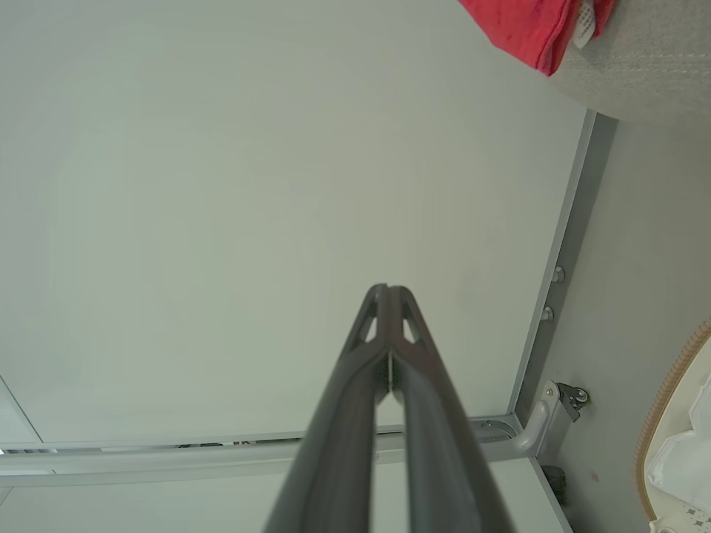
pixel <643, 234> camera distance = 559 mm
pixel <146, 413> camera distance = 848 mm
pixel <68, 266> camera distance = 666 mm
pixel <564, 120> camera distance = 590 mm
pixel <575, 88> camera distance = 278 mm
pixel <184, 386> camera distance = 817 mm
